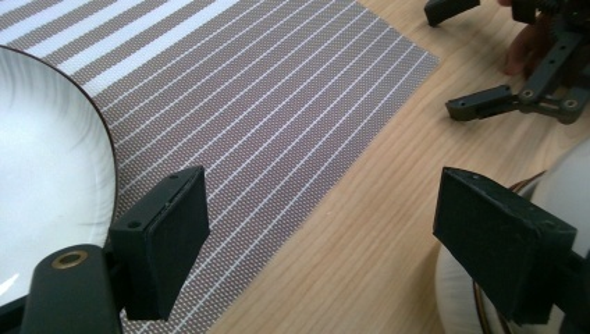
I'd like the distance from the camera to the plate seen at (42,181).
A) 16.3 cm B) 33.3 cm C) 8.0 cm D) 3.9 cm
A
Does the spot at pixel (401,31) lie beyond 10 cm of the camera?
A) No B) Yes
B
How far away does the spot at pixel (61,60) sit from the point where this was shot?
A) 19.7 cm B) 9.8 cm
A
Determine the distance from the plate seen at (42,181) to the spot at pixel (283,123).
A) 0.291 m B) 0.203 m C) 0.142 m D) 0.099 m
C
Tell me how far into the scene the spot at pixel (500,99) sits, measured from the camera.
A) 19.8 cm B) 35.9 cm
A
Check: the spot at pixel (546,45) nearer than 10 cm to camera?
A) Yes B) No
B
